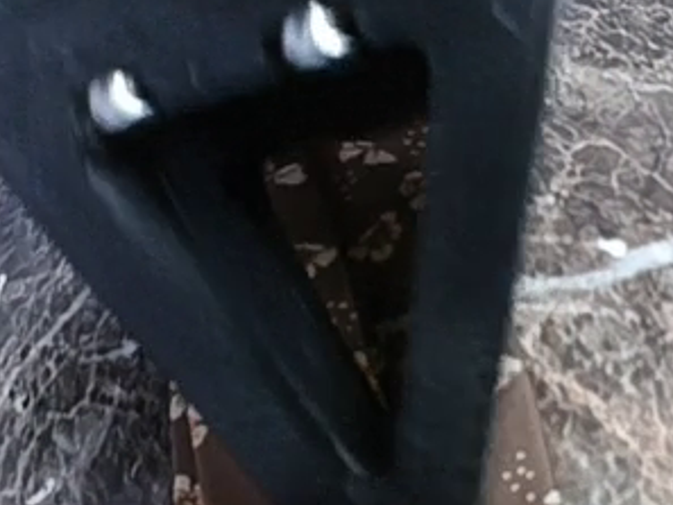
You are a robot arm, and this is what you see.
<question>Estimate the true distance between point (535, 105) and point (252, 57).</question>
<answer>~24 mm.</answer>
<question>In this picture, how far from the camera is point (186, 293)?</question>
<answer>~77 mm.</answer>
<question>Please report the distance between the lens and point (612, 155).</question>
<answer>~146 mm.</answer>
